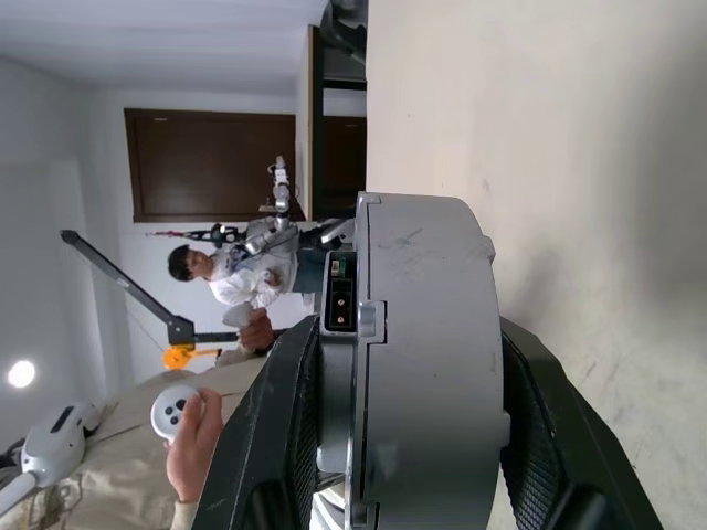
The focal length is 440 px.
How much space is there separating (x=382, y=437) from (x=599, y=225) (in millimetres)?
125

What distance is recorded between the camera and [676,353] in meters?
0.124

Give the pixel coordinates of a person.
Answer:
[238, 283]

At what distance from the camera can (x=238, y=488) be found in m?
0.058

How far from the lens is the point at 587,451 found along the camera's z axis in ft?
0.206

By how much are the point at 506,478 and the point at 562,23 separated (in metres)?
0.173

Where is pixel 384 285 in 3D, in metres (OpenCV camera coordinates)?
(0.007, 0.004, 0.078)

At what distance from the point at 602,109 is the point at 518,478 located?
0.135 m

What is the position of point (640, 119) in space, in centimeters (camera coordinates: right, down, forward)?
(9.3, -4.5, 13.6)

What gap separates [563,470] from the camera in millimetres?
60

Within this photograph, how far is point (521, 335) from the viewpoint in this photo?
0.083 meters

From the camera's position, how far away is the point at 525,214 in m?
0.196

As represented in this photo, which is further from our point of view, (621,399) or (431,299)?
(621,399)

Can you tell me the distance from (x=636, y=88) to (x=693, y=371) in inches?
3.47

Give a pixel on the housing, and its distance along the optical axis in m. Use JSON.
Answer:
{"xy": [425, 363], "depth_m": 0.070}

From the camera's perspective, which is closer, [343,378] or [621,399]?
[343,378]

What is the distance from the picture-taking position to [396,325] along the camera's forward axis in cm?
7.3

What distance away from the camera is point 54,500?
0.626 m
